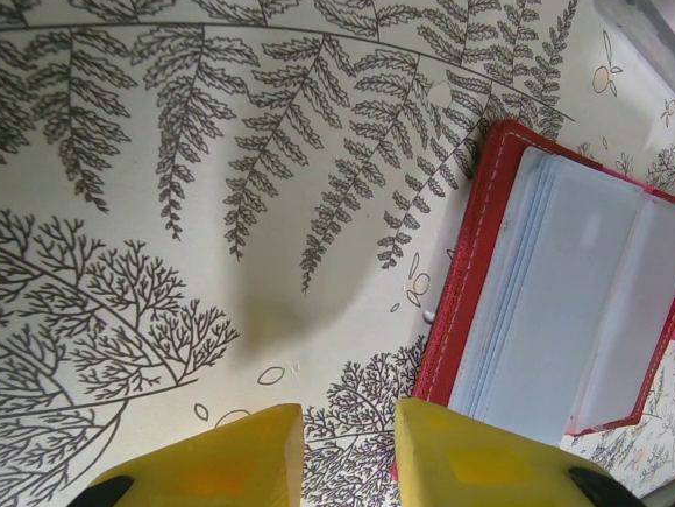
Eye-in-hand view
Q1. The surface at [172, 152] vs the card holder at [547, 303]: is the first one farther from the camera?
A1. No.

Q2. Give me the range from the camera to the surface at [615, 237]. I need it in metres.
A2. The depth is 0.146 metres.

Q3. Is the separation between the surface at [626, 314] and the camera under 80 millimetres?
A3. No.

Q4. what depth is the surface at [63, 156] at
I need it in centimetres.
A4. Depth: 6.9 centimetres.

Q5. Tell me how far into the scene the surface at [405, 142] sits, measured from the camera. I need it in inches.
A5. Close to 4.1 inches.

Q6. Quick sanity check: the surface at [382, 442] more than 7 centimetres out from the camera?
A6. Yes.

